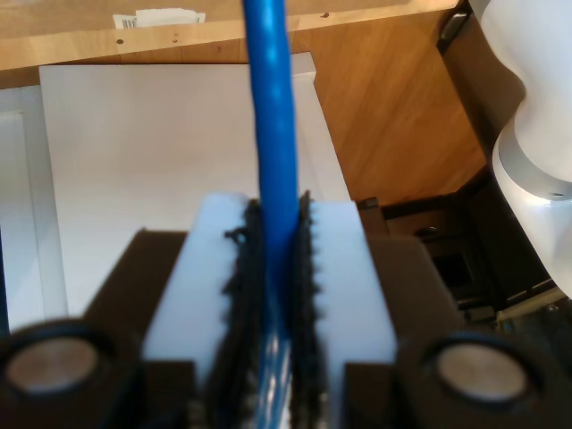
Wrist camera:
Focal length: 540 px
In camera coordinates, the surface at (151, 16) has a depth of 53.4 centimeters.
In camera coordinates, the surface at (525, 54) has a depth of 46.8 centimeters.
In camera coordinates, the surface at (273, 222) has a depth of 10.4 centimeters.
In camera coordinates, the surface at (512, 152) has a depth of 51.4 centimeters.
In camera coordinates, the surface at (554, 167) has a depth of 47.9 centimeters.
In camera coordinates, the surface at (137, 22) has a depth of 54.3 centimeters.
The photo places the surface at (543, 63) at a depth of 45.3 centimeters.
